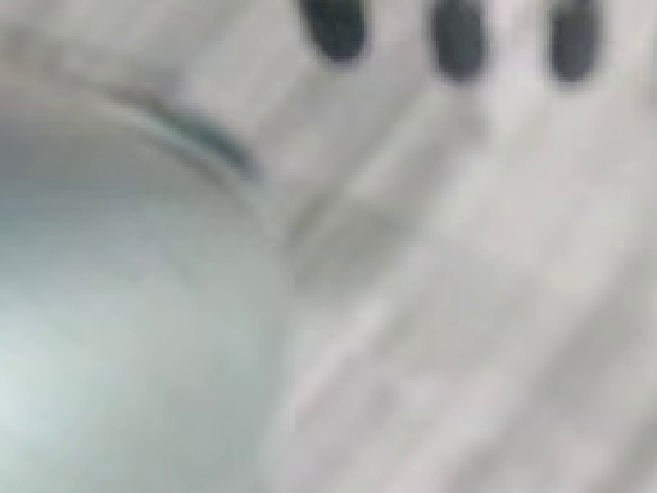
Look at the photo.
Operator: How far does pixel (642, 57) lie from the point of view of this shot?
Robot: 54 cm, roughly.
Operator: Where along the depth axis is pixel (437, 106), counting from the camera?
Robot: 54 cm.
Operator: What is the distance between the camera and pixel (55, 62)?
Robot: Close to 54 cm.
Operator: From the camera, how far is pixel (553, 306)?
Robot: I'd say 56 cm.
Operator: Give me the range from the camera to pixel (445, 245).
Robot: I'd estimate 56 cm.
